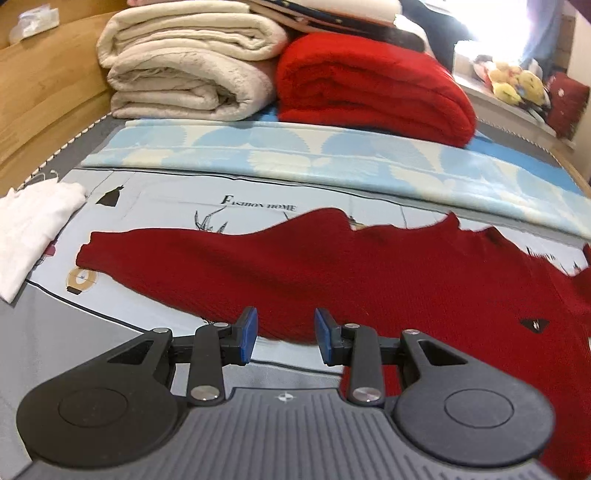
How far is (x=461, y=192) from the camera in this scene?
0.493 metres

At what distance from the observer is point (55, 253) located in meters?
0.346

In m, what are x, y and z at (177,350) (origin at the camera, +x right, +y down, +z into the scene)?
(-0.040, 0.038, 0.090)

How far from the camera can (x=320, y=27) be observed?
55.3 cm

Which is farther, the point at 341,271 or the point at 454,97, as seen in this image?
the point at 454,97

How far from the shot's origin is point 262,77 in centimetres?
60.8

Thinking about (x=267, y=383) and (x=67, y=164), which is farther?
(x=67, y=164)

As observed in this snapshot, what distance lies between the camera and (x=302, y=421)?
0.170 feet

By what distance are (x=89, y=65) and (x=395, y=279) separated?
3.349ft

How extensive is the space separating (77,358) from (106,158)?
19.33 inches

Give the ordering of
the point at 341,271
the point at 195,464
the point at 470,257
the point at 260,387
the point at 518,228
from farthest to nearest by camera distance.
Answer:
the point at 518,228 → the point at 470,257 → the point at 341,271 → the point at 260,387 → the point at 195,464

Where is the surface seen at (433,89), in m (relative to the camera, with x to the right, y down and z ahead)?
(0.352, -0.381, 0.517)

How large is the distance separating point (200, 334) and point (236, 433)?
51 millimetres

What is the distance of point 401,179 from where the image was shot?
19.98 inches

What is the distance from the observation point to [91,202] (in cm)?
43.7

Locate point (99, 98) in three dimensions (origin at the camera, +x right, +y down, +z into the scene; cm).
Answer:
(-63.8, -50.4, 66.7)

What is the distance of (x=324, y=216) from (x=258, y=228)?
11.1cm

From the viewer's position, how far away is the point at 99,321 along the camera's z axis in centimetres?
28.2

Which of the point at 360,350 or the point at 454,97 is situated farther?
the point at 454,97

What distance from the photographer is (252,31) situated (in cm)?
54.0

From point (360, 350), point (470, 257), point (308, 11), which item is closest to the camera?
point (360, 350)

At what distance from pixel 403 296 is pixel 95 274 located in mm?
425

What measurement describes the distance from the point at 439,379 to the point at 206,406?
6.1 cm
